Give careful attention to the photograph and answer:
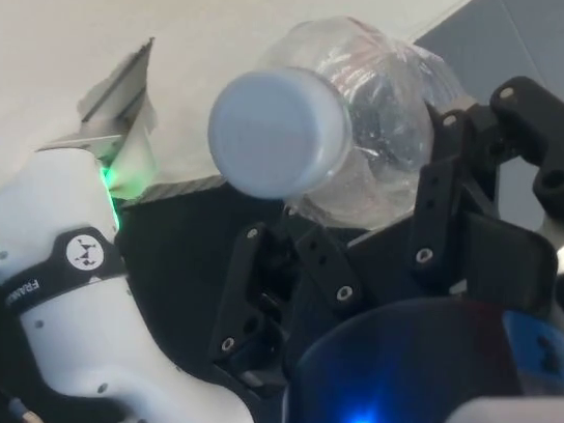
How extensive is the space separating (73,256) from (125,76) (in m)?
0.186

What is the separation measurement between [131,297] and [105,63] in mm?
254

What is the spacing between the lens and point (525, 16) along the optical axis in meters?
1.321

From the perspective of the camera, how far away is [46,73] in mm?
536

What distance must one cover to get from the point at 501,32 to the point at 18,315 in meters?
1.137

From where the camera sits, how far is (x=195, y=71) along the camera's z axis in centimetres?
65.2

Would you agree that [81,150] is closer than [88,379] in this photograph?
No

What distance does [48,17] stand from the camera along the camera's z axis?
0.463m

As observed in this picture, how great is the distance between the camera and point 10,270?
637 millimetres

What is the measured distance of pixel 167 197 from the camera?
112.5 cm

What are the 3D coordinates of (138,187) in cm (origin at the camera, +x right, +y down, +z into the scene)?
(-17.1, -2.9, 76.0)

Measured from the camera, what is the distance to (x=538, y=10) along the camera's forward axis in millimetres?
1299

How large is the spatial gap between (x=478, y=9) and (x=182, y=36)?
1.012m

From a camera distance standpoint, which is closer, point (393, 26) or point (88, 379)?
point (88, 379)

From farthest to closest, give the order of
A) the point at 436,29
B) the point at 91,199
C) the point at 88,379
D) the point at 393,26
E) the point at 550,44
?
1. the point at 436,29
2. the point at 550,44
3. the point at 393,26
4. the point at 91,199
5. the point at 88,379

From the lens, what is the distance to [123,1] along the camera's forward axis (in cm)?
48.2

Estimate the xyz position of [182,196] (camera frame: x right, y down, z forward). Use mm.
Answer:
(-183, -28, 1171)

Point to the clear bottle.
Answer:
(354,131)
